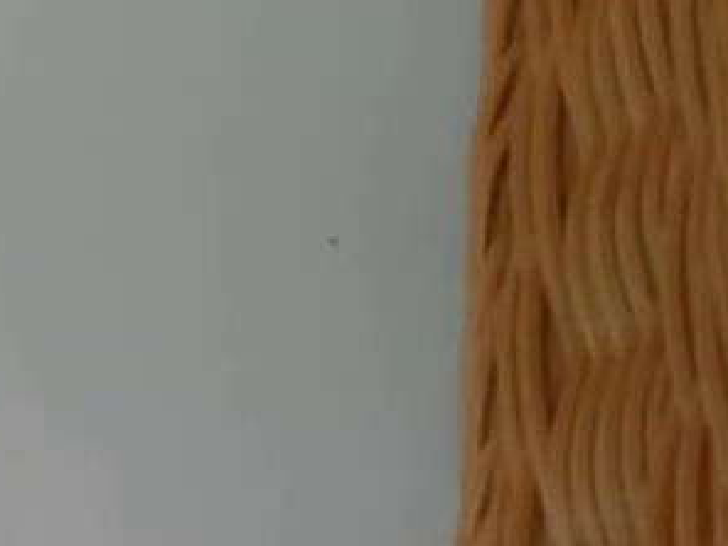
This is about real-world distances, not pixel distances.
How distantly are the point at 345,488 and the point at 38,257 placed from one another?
0.059 m

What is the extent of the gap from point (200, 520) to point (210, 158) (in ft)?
0.184

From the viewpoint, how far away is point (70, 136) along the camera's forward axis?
0.226 meters

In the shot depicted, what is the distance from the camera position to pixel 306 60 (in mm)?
239

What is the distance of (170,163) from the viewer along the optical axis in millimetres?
233

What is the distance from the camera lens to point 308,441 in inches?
9.09

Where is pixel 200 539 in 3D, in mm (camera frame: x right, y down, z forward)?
(-24, 40, 225)

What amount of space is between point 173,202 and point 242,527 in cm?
5.1

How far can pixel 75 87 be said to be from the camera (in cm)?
22.7

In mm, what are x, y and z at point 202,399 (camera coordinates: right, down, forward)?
(-24, 19, 228)

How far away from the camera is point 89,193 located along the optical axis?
0.227 metres

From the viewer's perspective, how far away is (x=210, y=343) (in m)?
0.230

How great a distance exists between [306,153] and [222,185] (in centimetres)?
1.4

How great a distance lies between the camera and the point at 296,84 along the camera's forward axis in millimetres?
239

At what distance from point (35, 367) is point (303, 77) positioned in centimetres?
6.3

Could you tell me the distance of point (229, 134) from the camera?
23.6 cm

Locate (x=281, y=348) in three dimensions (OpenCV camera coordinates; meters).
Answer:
(-0.013, 0.012, 0.232)

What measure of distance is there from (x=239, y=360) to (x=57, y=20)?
0.059 metres
